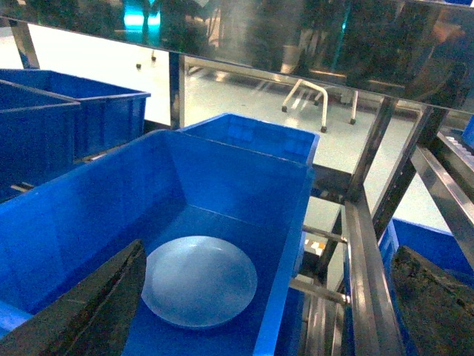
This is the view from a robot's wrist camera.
Still short of the tray at <198, 280> after the jaws advance 10cm straight ahead? Answer yes or no.
Yes.

Relative to the gripper, how far over to the left or right is the tray at <198, 280>? (in cm) Use signs: + is right.
-8.4

